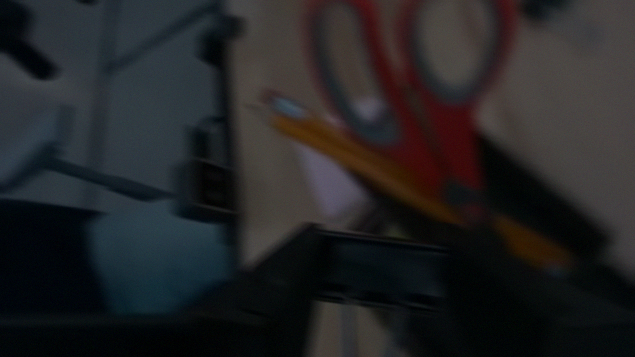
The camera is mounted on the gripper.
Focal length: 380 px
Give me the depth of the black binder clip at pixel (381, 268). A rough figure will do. The depth is 4 in.
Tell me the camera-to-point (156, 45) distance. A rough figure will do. I'd estimate 83 in.
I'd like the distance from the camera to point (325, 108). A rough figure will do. About 13 in from the camera.
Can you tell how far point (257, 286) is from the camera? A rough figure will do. Looks like 3 in.
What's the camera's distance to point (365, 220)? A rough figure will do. Looks like 10 in.
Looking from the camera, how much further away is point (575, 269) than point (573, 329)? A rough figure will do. It's 5 in farther away.
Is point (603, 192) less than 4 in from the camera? no
